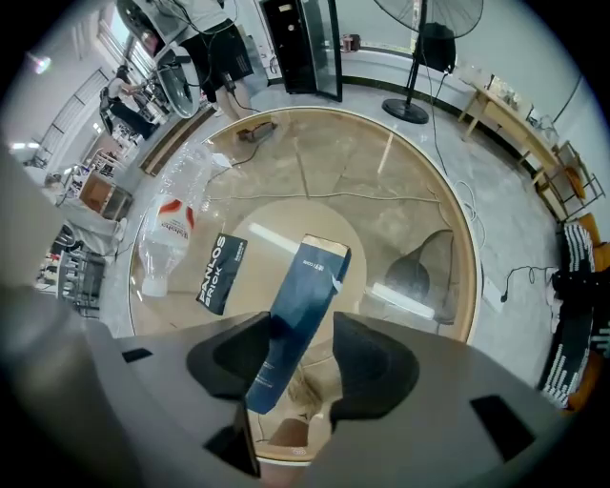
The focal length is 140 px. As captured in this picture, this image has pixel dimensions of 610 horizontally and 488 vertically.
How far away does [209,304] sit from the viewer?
0.132 meters

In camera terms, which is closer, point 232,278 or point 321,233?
point 232,278

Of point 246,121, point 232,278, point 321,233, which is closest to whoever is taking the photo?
point 232,278

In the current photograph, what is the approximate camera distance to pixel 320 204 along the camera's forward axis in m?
0.428

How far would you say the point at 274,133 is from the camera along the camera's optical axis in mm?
282

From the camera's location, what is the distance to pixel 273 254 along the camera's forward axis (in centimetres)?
41.1

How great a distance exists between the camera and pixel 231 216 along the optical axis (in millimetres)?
418

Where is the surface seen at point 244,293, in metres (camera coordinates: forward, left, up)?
(0.387, 0.170, -0.152)

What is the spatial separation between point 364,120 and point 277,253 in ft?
1.215

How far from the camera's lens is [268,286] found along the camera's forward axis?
385 mm

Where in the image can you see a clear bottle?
[167,230]

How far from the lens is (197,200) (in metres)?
0.172

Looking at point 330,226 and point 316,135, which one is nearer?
point 316,135

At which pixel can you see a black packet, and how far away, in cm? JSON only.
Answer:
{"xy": [221, 274], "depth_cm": 14.2}

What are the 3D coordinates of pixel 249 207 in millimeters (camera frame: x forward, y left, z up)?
(438, 172, 108)

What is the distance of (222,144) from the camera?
0.883 feet

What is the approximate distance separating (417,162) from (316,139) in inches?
8.47

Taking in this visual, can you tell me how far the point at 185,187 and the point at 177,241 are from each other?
0.075m

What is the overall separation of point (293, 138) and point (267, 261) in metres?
0.332
